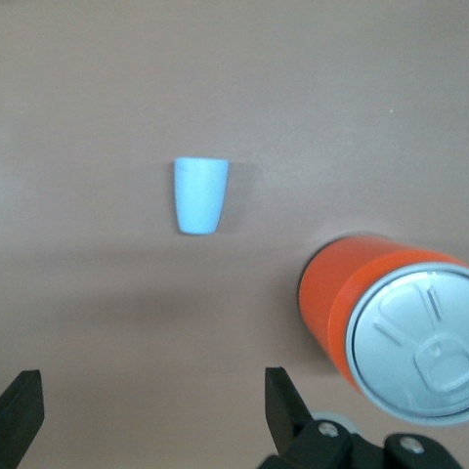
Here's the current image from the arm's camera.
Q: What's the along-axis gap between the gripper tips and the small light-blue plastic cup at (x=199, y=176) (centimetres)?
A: Close to 37.5 centimetres.
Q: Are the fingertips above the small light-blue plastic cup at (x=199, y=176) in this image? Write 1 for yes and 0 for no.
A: 0.
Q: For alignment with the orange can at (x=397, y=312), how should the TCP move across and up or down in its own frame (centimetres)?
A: The sideways and vertical offset from the gripper's axis to the orange can at (x=397, y=312) is 23.1 centimetres to the right and 4.1 centimetres down.
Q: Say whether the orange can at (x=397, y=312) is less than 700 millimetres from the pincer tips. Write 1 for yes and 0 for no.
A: 1
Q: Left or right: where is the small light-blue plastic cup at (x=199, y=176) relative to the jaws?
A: Right, judging by the image.
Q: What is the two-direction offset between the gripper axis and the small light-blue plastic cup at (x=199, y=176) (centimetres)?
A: You'd move 4.3 centimetres to the right and 10.0 centimetres up.
